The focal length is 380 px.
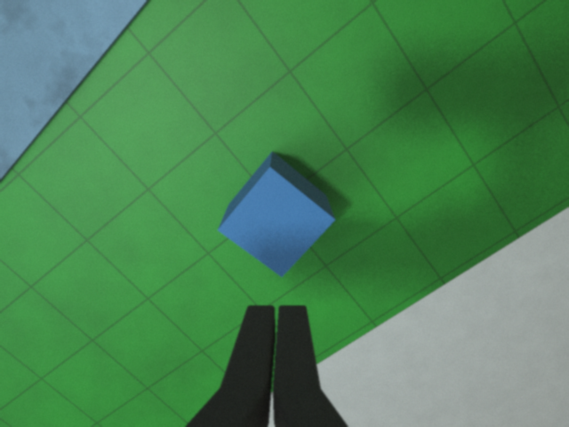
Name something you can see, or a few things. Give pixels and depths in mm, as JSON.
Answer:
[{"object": "block", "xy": [276, 215], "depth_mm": 164}]

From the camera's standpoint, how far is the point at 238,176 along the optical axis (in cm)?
19.6

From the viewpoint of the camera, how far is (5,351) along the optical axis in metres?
0.23

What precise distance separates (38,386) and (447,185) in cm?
27.2

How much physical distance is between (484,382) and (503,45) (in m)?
1.43

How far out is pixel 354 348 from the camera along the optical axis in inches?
49.44

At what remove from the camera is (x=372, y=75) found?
0.18 meters

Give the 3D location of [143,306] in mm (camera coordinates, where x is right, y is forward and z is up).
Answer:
(-82, 221, -54)

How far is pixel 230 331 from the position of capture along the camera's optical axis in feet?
0.74

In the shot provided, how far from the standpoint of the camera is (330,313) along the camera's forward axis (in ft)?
0.73

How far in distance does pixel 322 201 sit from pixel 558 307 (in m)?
1.37

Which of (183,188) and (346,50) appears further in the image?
(183,188)

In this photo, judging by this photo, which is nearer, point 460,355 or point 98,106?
point 98,106

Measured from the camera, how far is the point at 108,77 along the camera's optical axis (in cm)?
17.9

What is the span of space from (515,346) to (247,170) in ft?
4.58

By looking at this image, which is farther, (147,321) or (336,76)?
(147,321)

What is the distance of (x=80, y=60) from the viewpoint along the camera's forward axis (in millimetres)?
174

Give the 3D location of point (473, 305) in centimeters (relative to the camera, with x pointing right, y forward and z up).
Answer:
(59.5, 120.4, -29.0)
